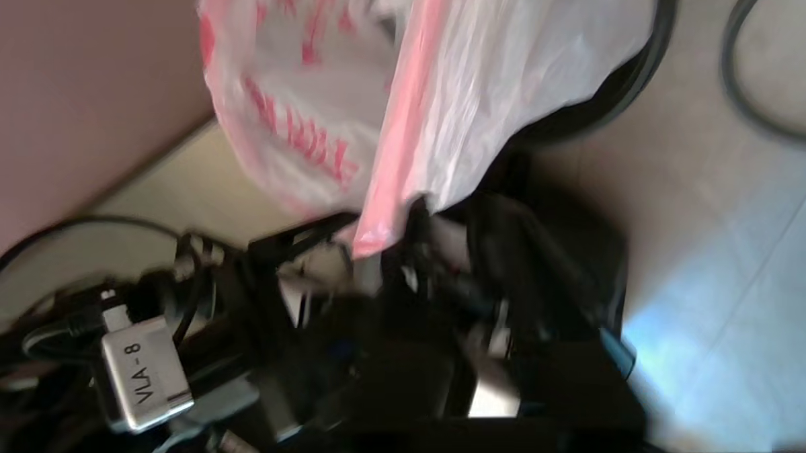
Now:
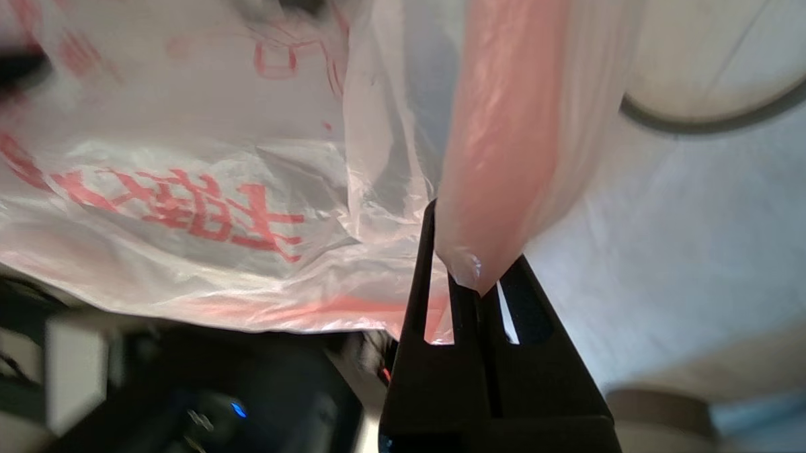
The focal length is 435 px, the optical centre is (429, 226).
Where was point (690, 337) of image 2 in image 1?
out of view
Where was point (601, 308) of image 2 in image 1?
[753, 341]
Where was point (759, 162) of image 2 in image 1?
out of view
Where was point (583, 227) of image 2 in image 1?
[725, 246]
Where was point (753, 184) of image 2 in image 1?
out of view
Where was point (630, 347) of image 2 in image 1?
[797, 394]
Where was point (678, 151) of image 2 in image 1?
out of view
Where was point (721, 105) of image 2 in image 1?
out of view
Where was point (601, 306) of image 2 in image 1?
[754, 338]
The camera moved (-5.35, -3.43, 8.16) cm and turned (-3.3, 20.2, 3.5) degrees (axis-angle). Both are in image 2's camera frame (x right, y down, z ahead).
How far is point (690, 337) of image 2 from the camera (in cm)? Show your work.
Same point in image 1: out of view, so can't triangulate
Estimated depth ≈ 88.3 cm
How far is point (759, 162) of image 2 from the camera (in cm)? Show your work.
Same point in image 1: out of view, so can't triangulate
Estimated depth ≈ 56.2 cm
